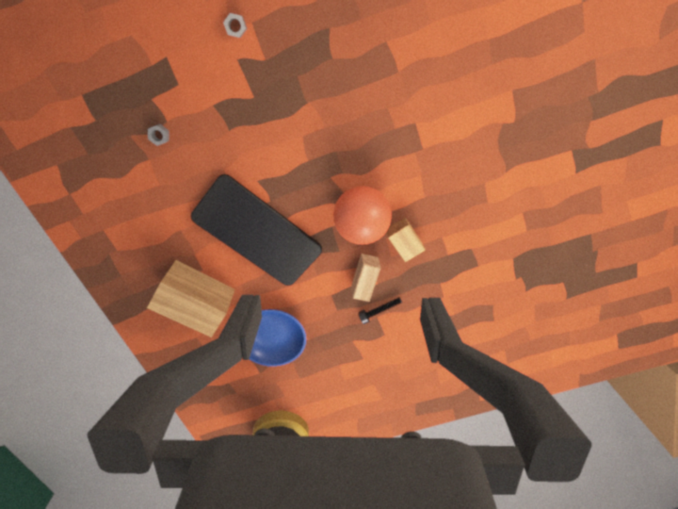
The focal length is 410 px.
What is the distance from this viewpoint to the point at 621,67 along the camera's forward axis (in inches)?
17.70

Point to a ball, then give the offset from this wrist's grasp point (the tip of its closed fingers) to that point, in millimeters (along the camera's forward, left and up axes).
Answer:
(362,215), offset (278, -24, 63)

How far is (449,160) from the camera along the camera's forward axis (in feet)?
1.601

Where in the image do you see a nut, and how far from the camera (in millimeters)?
[229,28], 410 millimeters

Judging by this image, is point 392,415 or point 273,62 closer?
point 273,62

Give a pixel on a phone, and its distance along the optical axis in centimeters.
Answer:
(255, 230), 50.9 centimeters

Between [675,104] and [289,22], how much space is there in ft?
1.440

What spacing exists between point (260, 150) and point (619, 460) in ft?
8.059

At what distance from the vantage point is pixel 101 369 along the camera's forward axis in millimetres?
1687

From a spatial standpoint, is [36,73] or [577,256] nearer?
[36,73]

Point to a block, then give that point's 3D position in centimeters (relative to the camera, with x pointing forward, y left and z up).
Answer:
[405,239], at (50.3, -8.1, 1.8)

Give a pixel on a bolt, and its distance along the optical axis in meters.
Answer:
(378, 310), 0.563 meters

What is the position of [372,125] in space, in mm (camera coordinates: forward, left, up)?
(467, -38, 145)

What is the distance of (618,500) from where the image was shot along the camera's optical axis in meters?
2.209

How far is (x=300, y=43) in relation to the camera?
42.8cm

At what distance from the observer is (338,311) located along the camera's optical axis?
0.576 m

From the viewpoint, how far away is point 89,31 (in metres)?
0.416

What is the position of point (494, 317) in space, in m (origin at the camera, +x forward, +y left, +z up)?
(0.591, -0.222, -0.089)

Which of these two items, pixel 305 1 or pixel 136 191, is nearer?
pixel 305 1

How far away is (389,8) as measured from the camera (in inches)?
16.42

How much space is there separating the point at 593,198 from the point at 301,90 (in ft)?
1.245

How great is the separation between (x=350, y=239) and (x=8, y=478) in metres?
2.232
